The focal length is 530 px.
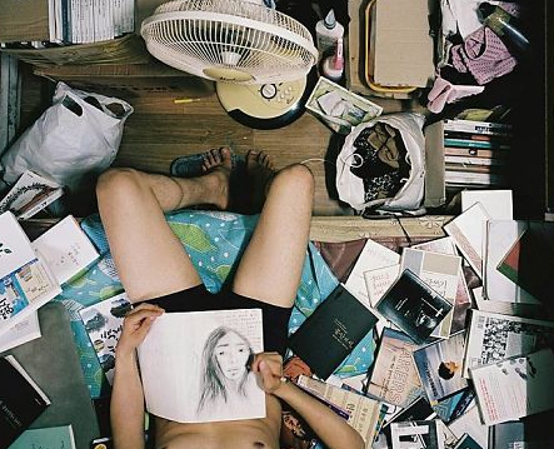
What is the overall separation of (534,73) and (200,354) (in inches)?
56.4

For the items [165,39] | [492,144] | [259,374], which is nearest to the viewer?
[165,39]

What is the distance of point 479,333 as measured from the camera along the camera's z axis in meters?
1.76

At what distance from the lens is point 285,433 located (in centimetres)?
186

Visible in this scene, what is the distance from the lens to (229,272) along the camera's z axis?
1.81 m

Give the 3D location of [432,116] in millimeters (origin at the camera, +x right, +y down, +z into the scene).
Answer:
(606, -420, 2027)

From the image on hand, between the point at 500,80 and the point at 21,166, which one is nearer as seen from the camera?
the point at 500,80

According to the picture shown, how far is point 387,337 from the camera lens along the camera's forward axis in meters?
1.81

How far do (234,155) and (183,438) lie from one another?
3.67 feet

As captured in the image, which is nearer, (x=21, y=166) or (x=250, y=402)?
(x=250, y=402)

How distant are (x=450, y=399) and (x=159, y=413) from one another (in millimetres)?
975

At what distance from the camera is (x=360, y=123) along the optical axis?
203cm

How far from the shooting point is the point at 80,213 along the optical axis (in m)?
2.17

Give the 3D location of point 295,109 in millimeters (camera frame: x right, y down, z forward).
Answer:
(79, -468, 2145)

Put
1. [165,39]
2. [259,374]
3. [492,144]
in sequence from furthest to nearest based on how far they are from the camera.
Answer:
[492,144], [259,374], [165,39]

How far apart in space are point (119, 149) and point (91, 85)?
11.4 inches

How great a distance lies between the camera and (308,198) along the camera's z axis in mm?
1679

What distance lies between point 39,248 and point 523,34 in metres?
1.74

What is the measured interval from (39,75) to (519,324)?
2103 millimetres

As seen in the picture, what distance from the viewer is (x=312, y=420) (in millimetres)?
1670

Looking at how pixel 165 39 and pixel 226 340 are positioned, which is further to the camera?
pixel 226 340

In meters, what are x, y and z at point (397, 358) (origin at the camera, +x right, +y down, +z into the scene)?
(0.41, 0.46, 1.81)

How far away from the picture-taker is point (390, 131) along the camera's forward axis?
1.92m
